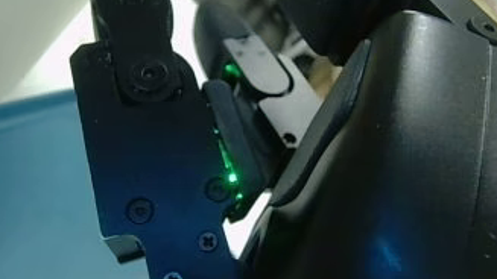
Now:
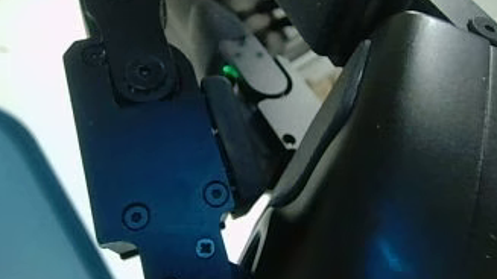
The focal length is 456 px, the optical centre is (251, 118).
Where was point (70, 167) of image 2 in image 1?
hidden
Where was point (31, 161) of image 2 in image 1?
hidden
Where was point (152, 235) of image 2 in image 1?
on the gripper
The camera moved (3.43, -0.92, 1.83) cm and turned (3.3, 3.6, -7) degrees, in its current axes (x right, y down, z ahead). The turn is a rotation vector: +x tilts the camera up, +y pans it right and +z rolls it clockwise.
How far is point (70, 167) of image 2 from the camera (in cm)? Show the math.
In image 1: hidden, so can't triangulate
Estimated depth ≈ 32.6 cm
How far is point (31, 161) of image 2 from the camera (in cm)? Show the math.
In image 1: hidden, so can't triangulate
Estimated depth ≈ 29.6 cm
